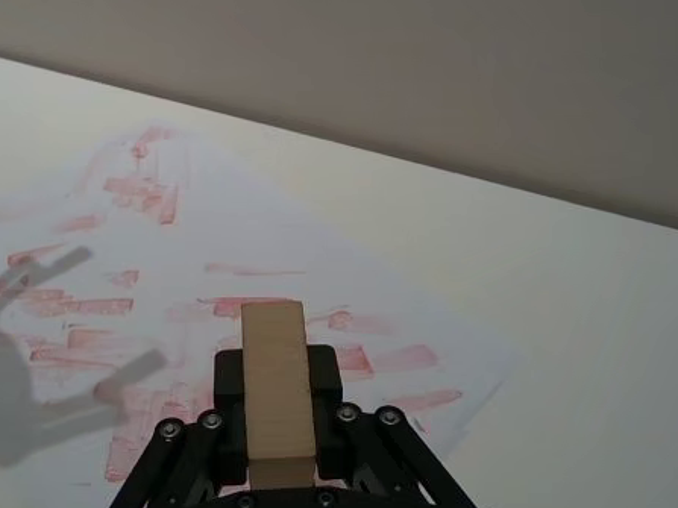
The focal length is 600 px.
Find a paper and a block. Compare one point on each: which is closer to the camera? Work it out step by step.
Paper: pixel (156, 243), depth ≈ 34.9 cm
Block: pixel (275, 396), depth ≈ 15.0 cm
Compare the depths: 15.0 < 34.9
Closer: block
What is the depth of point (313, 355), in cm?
16.0
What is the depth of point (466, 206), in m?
0.362
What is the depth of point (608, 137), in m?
0.339
